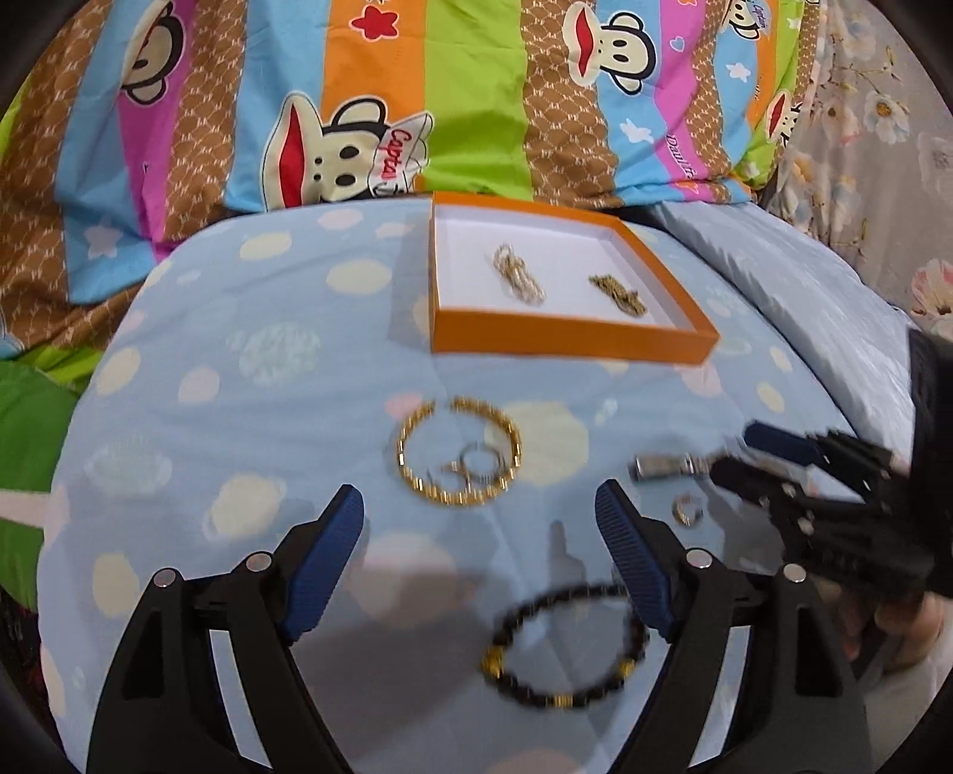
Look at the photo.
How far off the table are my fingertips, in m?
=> 0.03 m
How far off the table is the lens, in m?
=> 0.15 m
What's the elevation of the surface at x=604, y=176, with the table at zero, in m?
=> 0.05 m
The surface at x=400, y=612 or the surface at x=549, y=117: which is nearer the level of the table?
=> The surface at x=400, y=612
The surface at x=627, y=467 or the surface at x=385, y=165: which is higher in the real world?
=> The surface at x=385, y=165
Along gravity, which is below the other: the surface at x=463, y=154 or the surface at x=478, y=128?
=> The surface at x=463, y=154
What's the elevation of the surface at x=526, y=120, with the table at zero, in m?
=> 0.10 m
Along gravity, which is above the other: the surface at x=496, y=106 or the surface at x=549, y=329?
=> The surface at x=496, y=106
